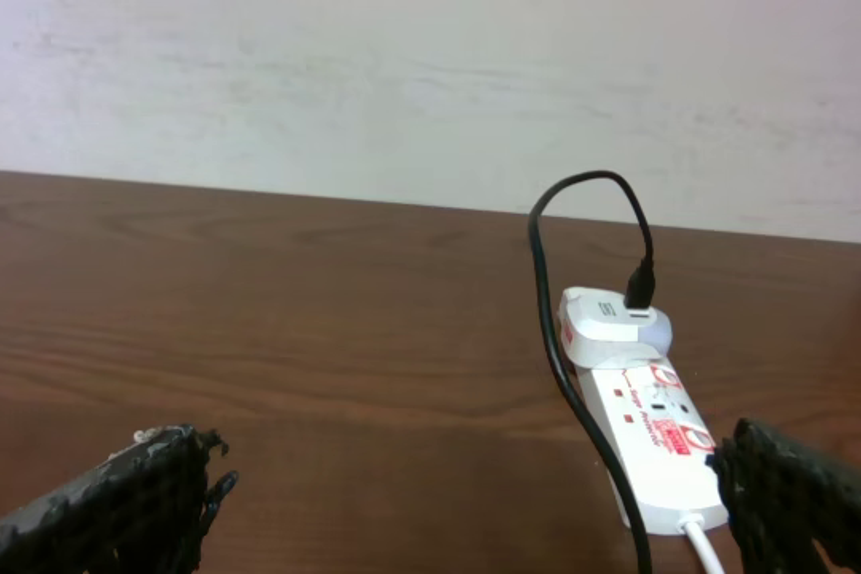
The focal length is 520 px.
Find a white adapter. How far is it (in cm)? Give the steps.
Location: (616, 337)
Edge pixels: (600, 291), (687, 524)
Span in the image = √((687 - 600)² + (524 - 291)²) = 249 px
Actual span ≈ 15.4 cm
Distance = focal length · actual span / span in the image = 520 · 15.4 / 249 = 32.2 cm
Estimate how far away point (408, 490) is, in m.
0.282
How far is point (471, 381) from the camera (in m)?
0.360
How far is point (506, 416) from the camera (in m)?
0.334
